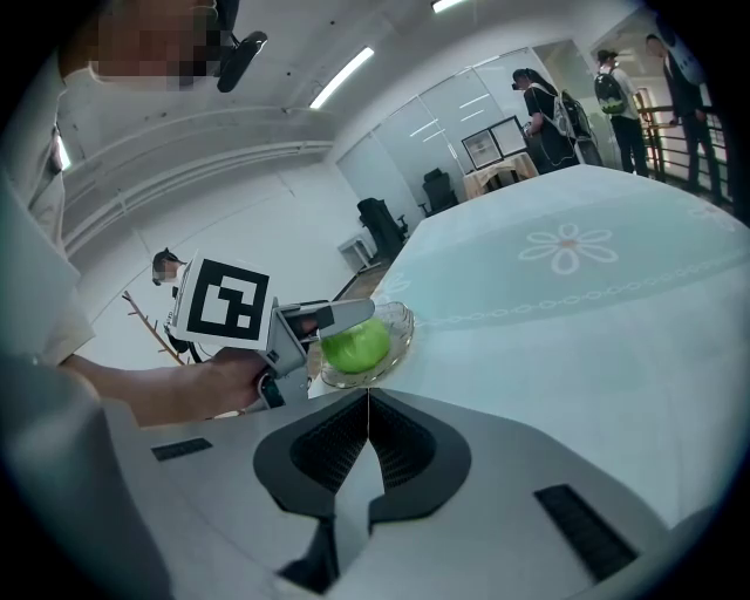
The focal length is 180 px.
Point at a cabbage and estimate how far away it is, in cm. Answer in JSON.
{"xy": [354, 345], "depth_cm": 20.4}
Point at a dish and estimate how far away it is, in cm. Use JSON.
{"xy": [402, 319], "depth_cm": 25.3}
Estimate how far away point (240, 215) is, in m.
2.060
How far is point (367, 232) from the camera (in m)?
3.172
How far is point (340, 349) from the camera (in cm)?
20.7
